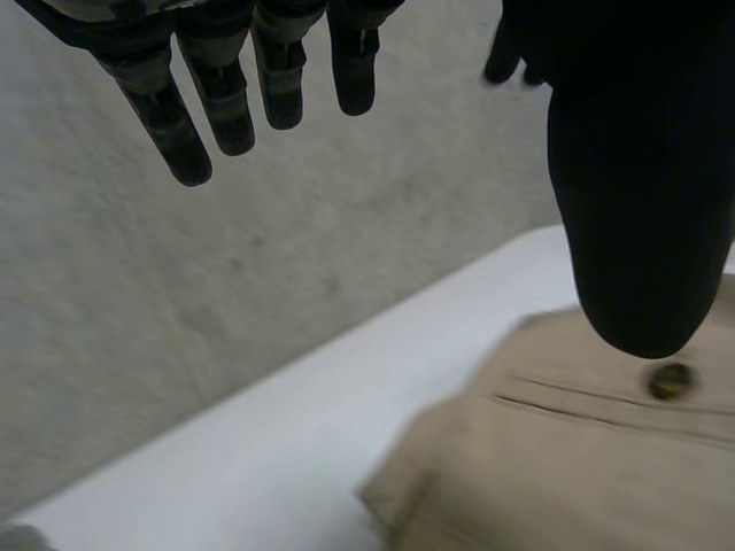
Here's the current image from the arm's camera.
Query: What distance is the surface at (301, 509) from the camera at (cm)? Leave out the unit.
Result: 29.3
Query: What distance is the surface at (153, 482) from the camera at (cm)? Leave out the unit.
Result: 41.4
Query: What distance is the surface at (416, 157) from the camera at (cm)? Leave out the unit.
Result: 73.0
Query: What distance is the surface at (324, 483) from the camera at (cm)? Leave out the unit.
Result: 31.2
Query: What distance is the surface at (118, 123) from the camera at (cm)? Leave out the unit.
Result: 51.2
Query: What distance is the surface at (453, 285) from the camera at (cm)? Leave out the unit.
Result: 69.0
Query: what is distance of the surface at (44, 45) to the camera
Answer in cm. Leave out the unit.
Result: 47.7
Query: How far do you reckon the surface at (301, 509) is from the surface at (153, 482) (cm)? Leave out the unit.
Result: 20.1
